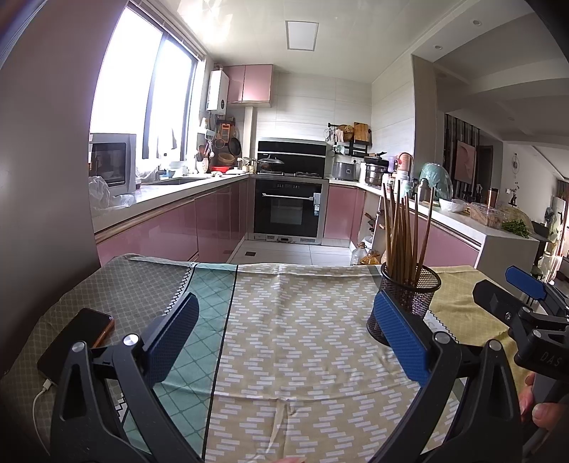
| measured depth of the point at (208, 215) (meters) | 1.325 |
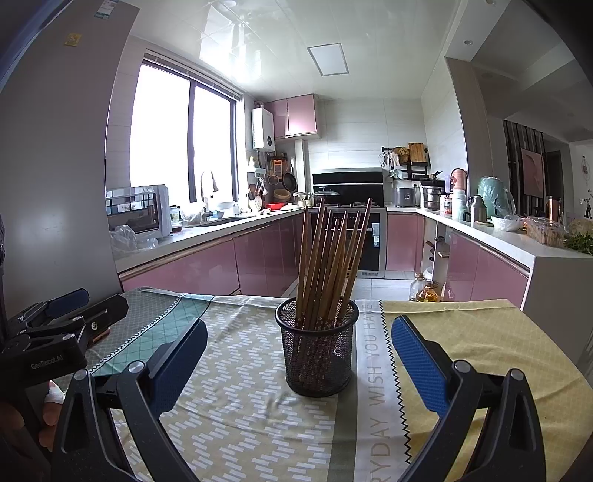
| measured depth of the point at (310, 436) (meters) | 0.171 |
